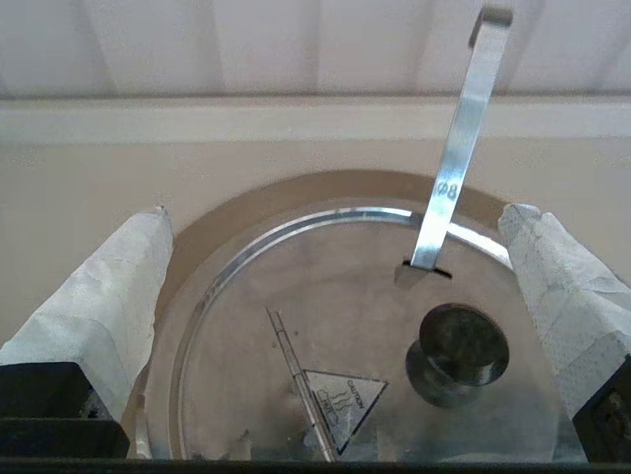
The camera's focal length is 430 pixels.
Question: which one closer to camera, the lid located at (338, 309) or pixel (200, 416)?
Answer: Pixel (200, 416).

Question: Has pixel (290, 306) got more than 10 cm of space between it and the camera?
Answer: Yes.

